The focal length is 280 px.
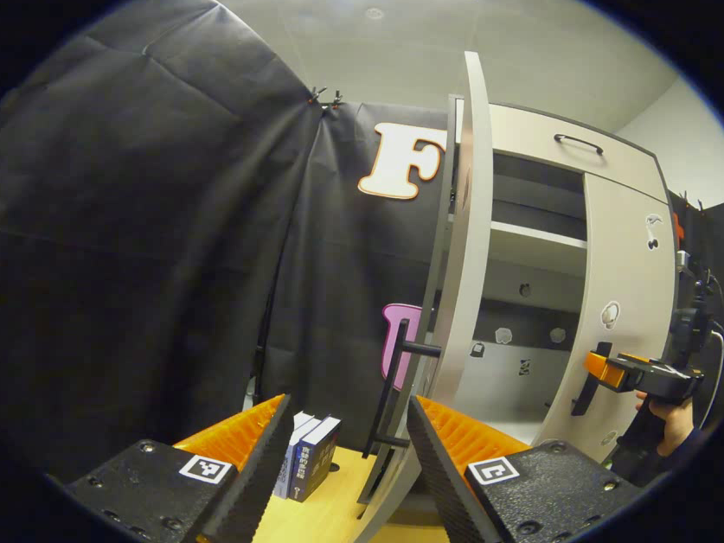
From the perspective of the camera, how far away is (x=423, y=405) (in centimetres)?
12.6

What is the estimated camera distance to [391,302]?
0.722 meters

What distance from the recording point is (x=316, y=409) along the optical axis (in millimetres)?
722

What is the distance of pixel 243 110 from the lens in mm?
465

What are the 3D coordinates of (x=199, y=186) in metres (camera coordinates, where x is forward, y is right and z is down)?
(0.417, -0.292, -0.178)

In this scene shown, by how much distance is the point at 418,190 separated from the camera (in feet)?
2.392

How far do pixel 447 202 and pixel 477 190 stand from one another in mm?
279

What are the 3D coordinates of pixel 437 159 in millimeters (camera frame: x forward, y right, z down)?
(724, 220, -369)

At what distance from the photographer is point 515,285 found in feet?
2.061

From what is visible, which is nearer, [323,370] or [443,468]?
[443,468]

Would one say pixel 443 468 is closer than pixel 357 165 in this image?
Yes

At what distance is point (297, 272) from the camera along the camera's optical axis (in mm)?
692

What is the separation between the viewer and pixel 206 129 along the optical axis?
39.2 centimetres

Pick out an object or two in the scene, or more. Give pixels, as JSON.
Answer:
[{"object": "wooden table", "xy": [319, 542]}]

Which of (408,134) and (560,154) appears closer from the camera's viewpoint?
(560,154)

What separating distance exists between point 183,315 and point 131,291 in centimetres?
12.7

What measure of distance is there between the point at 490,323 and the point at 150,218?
2.479 ft

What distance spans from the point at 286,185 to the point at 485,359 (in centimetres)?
70.6
